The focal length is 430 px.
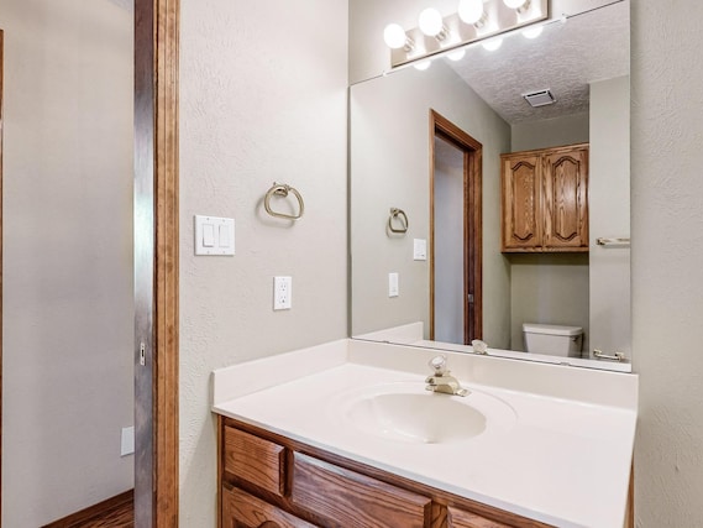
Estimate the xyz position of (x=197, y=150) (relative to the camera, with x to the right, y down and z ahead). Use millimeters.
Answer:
(-395, -290, 1079)

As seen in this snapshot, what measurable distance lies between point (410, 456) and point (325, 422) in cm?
25

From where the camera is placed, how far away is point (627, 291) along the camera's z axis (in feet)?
3.66

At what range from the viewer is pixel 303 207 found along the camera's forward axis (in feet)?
4.49

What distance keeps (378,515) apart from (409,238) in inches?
38.1

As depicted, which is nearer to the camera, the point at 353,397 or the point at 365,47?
the point at 353,397

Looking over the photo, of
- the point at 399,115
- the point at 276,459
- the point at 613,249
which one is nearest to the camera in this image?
the point at 276,459

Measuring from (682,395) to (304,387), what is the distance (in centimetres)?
95

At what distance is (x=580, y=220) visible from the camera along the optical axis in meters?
1.24

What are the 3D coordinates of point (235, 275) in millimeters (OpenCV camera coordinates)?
(-323, 31, 1175)

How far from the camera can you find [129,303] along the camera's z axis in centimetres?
205

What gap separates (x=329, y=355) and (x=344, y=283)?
0.27 metres

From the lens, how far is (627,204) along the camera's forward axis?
1.11m

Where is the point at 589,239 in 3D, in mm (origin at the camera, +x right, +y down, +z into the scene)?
(657, -68, 1210)

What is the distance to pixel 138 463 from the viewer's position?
1028 mm

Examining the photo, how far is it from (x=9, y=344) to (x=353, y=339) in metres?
1.37

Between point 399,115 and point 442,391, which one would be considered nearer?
point 442,391

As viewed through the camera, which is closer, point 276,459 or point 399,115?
point 276,459

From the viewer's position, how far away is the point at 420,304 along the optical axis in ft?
5.07

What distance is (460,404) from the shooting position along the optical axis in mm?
1166

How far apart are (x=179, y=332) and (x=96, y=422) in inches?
50.4

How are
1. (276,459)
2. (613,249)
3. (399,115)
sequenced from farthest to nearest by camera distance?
(399,115) > (613,249) > (276,459)

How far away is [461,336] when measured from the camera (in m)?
1.42
